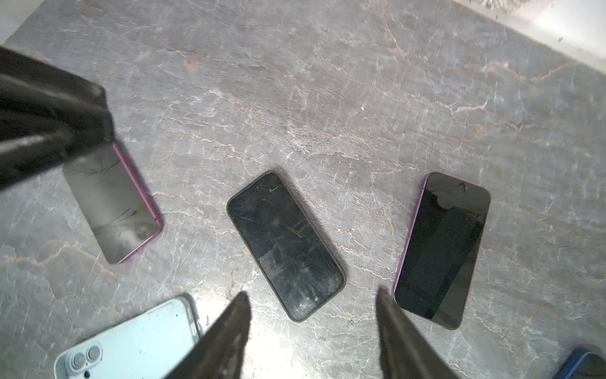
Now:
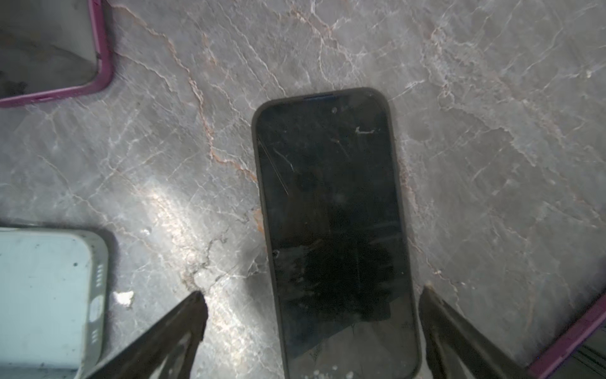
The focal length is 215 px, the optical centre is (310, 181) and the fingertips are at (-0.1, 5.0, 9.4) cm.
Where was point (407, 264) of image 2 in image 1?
[317, 233]
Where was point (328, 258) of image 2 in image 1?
[282, 250]
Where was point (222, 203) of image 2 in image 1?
[230, 252]
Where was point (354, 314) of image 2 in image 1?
[305, 268]
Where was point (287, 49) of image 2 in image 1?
[230, 171]
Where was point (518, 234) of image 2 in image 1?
[366, 193]
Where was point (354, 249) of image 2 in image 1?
[291, 239]
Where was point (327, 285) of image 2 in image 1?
[287, 262]
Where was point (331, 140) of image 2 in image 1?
[261, 200]
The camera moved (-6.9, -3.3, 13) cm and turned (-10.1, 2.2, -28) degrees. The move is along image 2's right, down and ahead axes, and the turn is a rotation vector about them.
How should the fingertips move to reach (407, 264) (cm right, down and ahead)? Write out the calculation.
Match in image 1: (317, 233)
Lens distortion: small
Corrected for the turn = (317, 233) rotated by (10.1, -2.2, 28) degrees = (293, 191)
Shift in x = 293 − 407 = -114 px
Pixels from centre = 293 − 310 = -17 px
Depth = (focal length × move right − pixels from centre × move ahead) / shift = (215 × (-6.9) − (-17) × 13) / (-114) = (-1483.5 − (-221)) / (-114) = -1262.5 / (-114) = 11.1 cm
Right of the camera ≈ 5.0 cm
Down from the camera ≈ 4.0 cm
Offset = (right, down, depth) − fingertips = (5.0, 4.0, 11.1) − (-0.1, 5.0, 9.4) = (5.1, -1.0, 1.7) cm
Would the fingertips close on that exact spot? no
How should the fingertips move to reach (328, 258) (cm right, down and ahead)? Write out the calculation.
Match in image 1: (282, 250)
Lens distortion: small
Corrected for the turn = (282, 250) rotated by (10.1, -2.2, 28) degrees = (255, 190)
Shift in x = 255 − 328 = -73 px
Pixels from centre = 255 − 310 = -55 px
Depth = (focal length × move right − pixels from centre × move ahead) / shift = (215 × (-6.9) − (-55) × 13) / (-73) = (-1483.5 − (-715)) / (-73) = -768.5 / (-73) = 10.5 cm
Right of the camera ≈ 0.9 cm
Down from the camera ≈ 3.5 cm
Offset = (right, down, depth) − fingertips = (0.9, 3.5, 10.5) − (-0.1, 5.0, 9.4) = (1.0, -1.5, 1.1) cm
Would the fingertips close on that exact spot? no
